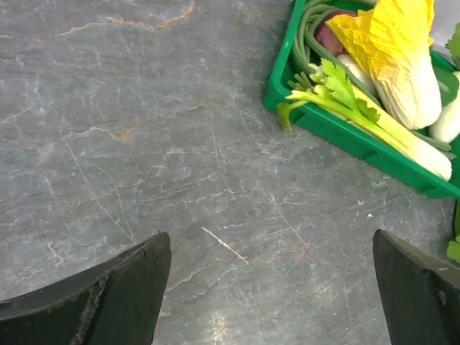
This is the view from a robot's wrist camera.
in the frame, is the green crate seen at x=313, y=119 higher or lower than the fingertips The green crate seen at x=313, y=119 is higher in the frame.
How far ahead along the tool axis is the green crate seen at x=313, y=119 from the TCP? Still 11.8 inches.
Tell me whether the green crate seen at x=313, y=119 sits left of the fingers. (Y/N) N
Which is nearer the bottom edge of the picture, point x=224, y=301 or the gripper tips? Point x=224, y=301 is nearer the bottom of the picture than the gripper tips.
